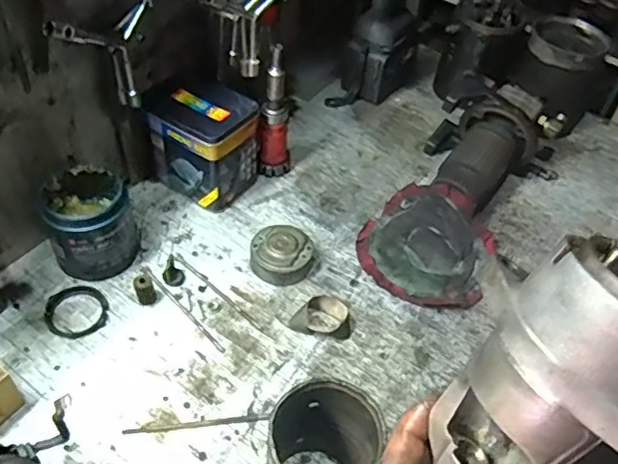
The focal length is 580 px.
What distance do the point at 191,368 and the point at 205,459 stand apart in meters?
0.10

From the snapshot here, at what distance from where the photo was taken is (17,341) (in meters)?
0.61

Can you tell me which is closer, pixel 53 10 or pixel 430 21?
pixel 53 10

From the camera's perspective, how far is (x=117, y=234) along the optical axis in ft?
2.14

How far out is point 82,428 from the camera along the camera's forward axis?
555 mm

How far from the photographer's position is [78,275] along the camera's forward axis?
669 mm

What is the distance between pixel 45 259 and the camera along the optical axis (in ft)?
2.24

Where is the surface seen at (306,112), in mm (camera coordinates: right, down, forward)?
(-5, -190, 926)

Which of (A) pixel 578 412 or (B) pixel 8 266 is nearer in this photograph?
(A) pixel 578 412

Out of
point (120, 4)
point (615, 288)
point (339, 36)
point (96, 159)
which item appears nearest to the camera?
point (615, 288)

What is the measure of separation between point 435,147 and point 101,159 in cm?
47.1

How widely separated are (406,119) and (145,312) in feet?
1.71

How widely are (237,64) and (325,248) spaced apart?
25.8 centimetres

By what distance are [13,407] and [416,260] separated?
462mm

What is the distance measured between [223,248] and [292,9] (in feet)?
1.40

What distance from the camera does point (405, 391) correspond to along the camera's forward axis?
2.012 ft

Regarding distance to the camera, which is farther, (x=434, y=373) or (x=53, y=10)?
(x=434, y=373)

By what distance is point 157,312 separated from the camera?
64.9 cm

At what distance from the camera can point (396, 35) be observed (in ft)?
2.89

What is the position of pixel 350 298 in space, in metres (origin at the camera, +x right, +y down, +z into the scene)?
(0.049, 0.078, 0.685)

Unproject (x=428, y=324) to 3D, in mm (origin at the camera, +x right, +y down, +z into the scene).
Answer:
(138, 106, 669)

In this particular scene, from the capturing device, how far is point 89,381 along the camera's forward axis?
1.926ft

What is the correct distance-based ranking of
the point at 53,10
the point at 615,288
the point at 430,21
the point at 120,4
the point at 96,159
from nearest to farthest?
the point at 615,288, the point at 53,10, the point at 120,4, the point at 96,159, the point at 430,21
